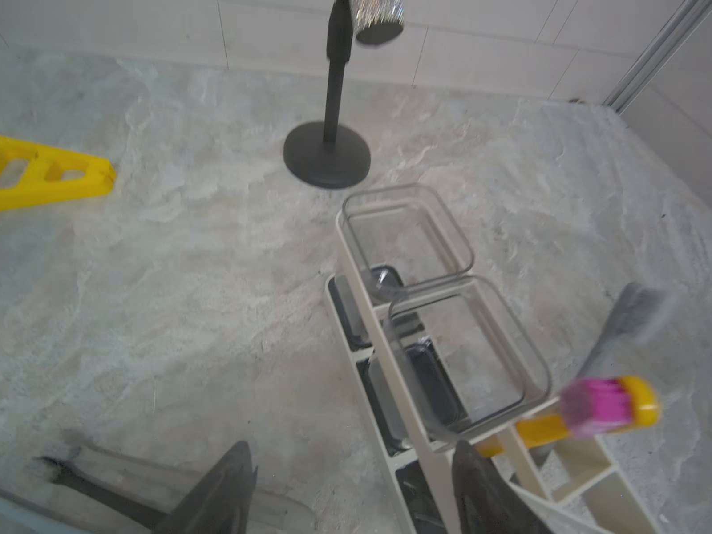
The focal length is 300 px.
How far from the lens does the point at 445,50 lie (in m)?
0.533

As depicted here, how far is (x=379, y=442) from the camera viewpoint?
21.6 cm

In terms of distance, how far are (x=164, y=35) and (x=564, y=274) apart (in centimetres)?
63.3

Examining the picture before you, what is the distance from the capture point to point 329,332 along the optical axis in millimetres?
268

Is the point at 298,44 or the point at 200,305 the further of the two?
the point at 298,44

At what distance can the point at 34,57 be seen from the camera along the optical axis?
0.407 meters

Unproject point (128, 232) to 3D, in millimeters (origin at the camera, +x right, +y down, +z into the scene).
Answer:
(-221, -31, 289)

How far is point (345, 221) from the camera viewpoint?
0.686 ft

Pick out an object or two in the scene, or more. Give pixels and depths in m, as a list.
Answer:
- yellow toothbrush (539, 426): 0.134 m
- cream toothbrush holder (384, 351): 0.168 m
- grey toothbrush (622, 322): 0.127 m

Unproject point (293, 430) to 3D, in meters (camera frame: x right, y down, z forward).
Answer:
(-0.047, 0.115, 0.219)

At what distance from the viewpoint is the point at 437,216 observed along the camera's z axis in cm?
22.3

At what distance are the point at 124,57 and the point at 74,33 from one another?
67mm

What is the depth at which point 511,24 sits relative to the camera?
0.518 meters

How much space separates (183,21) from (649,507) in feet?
2.418

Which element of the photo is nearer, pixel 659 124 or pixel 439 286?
pixel 439 286

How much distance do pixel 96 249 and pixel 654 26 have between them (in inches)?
35.53

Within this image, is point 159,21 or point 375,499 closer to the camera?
point 375,499

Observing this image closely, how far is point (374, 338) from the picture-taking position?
0.176 m
